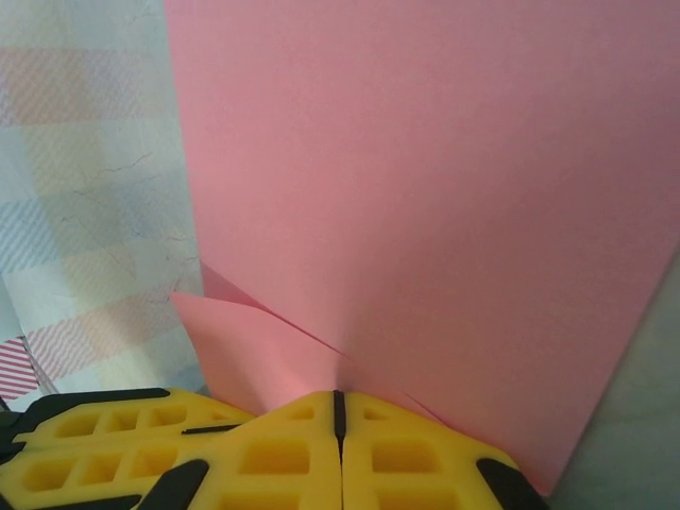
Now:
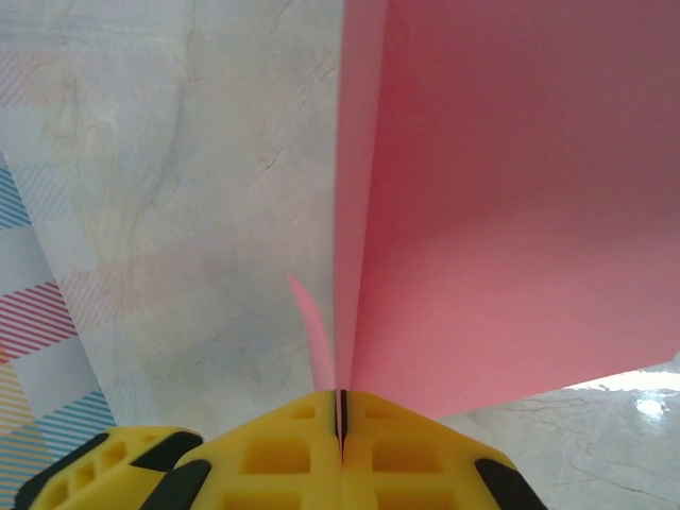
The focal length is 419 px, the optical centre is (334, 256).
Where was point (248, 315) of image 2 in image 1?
[127, 170]
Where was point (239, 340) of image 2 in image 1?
[114, 208]
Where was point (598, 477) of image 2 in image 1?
out of view
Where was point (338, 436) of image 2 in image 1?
on the gripper
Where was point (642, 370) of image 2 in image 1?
out of view
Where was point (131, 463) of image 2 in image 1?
moved
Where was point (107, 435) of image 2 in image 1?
moved
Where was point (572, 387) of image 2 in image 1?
out of view
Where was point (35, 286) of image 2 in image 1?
out of view
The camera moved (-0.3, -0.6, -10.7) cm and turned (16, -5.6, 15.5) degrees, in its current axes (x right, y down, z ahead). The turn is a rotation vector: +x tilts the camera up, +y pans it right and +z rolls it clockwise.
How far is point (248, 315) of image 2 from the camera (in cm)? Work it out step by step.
Match in image 1: (127, 170)
Lens distortion: small
With the camera's turn undone = (127, 170) rotated by (-16, 5.6, -15.5) degrees = (176, 339)
Parallax in x = 176 - 248 = -72 px
Pixels from centre = 176 - 334 = -158 px
Depth = (focal length * move right - pixels from centre * move ahead) / parallax = (419 * (-0.3) - (-158) * (-10.7)) / (-72) = (-125.7 - 1690.6) / (-72) = -1816.3 / (-72) = 25.2 cm
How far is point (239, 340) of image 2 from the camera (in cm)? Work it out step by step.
Match in image 1: (114, 208)
Lens distortion: small
With the camera's turn undone = (114, 208) rotated by (-16, 5.6, -15.5) degrees = (170, 378)
Parallax in x = 170 - 239 = -69 px
Pixels from centre = 170 - 334 = -164 px
Depth = (focal length * move right - pixels from centre * move ahead) / parallax = (419 * (-0.3) - (-164) * (-10.7)) / (-69) = (-125.7 - 1754.8) / (-69) = -1880.5 / (-69) = 27.3 cm
